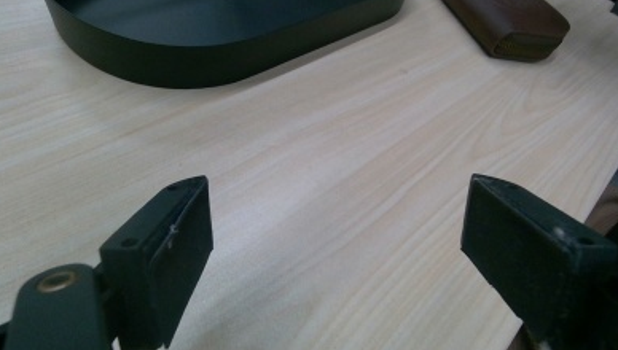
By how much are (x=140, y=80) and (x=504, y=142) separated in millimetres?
233

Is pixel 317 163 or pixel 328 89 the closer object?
pixel 317 163

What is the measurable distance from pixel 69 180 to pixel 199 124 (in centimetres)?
6.6

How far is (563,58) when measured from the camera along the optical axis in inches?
12.85

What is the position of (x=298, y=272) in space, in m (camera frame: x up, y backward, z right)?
(-0.044, -0.154, -0.005)

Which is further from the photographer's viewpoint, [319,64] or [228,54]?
[319,64]

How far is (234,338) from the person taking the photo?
0.13 m

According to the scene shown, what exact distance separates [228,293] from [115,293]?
0.08 metres

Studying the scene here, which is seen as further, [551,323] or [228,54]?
[228,54]

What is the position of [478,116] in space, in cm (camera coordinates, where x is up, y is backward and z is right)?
(4.1, -24.6, 12.1)

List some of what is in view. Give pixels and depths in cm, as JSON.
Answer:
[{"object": "pouch", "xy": [504, 18], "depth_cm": 28.3}, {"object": "tray wall", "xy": [204, 58], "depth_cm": 18.5}]

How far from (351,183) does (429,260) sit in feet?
0.18

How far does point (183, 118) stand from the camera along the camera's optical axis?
0.612 feet

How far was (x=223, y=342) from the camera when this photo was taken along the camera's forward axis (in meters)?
0.13

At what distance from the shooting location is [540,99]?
0.28 m

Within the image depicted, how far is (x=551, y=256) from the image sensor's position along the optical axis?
6.6 cm

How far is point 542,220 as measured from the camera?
0.07m

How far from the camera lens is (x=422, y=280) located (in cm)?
16.6
